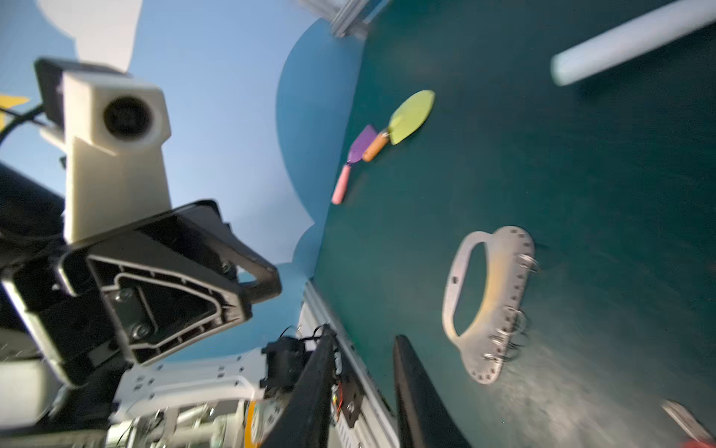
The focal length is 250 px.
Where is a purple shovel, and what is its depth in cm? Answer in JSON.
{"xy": [359, 142], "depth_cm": 58.4}
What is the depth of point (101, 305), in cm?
12.4
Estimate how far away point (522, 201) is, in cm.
24.9
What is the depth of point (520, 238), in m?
0.243
